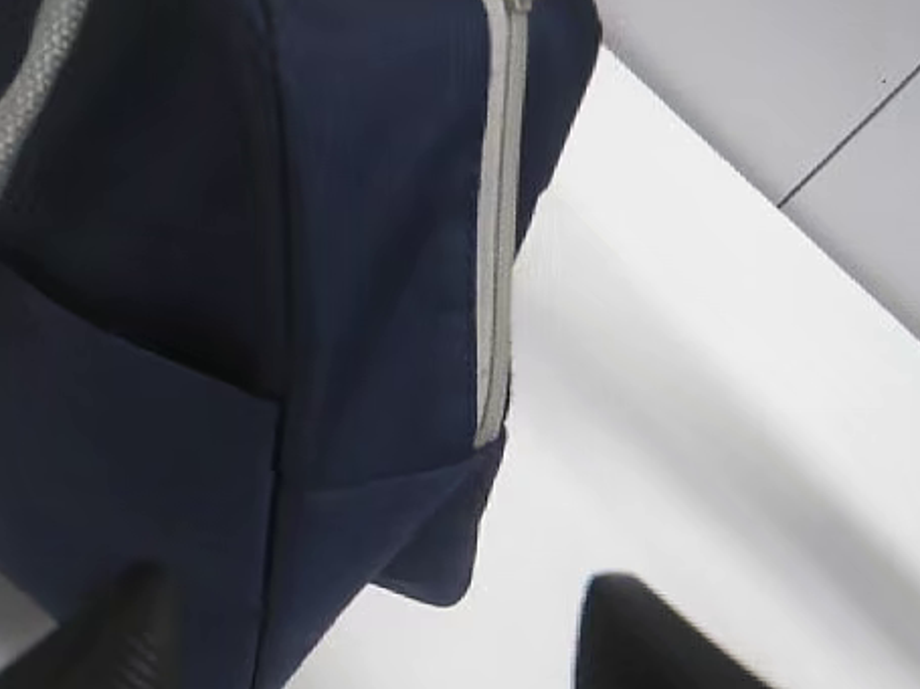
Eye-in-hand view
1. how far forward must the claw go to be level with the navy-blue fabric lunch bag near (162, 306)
Something like 10.7 centimetres.
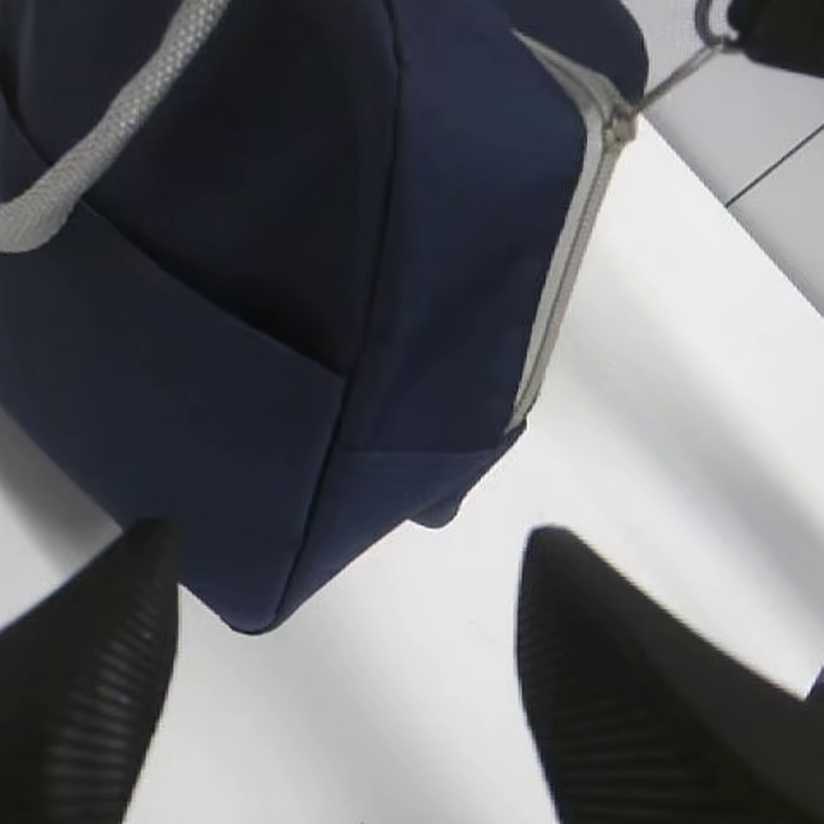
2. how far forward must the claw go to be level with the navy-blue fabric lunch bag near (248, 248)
Something like 11.1 centimetres.
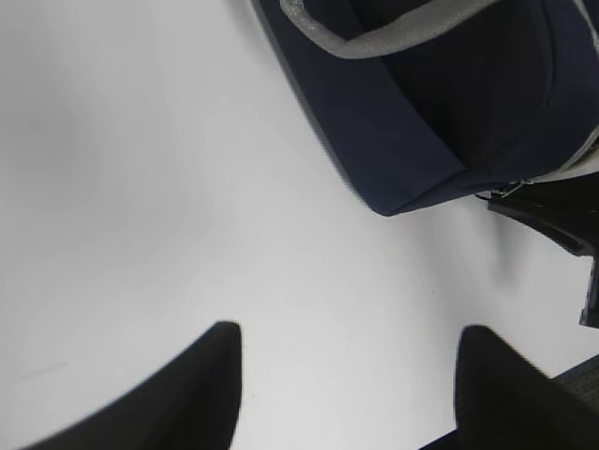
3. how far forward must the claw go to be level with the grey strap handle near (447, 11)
Something like 14.9 centimetres.
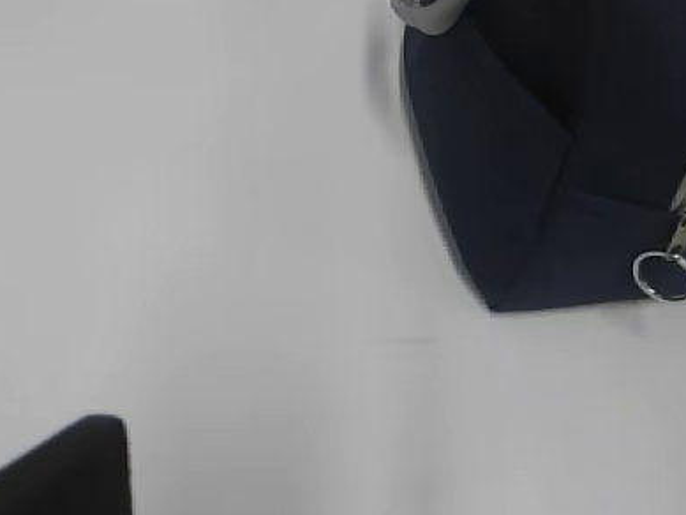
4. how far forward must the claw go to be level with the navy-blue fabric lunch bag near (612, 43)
Something like 21.5 centimetres.
